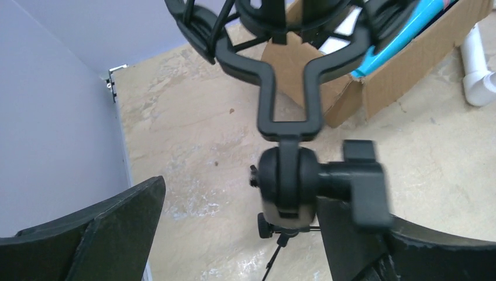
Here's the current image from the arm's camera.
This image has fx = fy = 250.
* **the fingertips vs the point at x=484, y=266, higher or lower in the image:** higher
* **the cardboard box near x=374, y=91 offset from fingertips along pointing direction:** 16 cm
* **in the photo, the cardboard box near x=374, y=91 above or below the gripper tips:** above
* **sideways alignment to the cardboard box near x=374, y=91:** right by 15 cm
